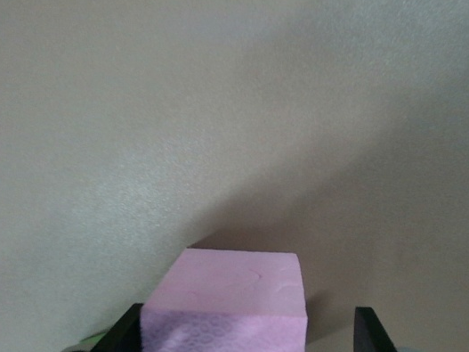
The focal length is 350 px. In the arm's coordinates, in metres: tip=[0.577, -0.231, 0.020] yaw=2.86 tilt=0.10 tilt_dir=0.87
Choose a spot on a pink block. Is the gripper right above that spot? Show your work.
Pink block: pixel (223, 321)
Spot straight below the gripper: (253, 324)
Error right in the image ≈ -0.006 m
Error up in the image ≈ 0.024 m
Image right, in the arm's axes = (cos(yaw), sin(yaw)) = (cos(2.86), sin(2.86)) = (-0.961, 0.278)
Image up, in the arm's axes = (-sin(yaw), cos(yaw)) = (-0.278, -0.961)
Move = error right × image right + error up × image up = -0.006 × (-0.961, 0.278) + 0.024 × (-0.278, -0.961) = (-0.001, -0.025) m
Goal = tip + move = (0.577, -0.231) + (-0.001, -0.025) = (0.576, -0.256) m
Length of the move = √((-0.001)² + (-0.025)²) = 0.025 m
Lined up (within 0.02 m)? 0.025 ≥ 0.02, so no
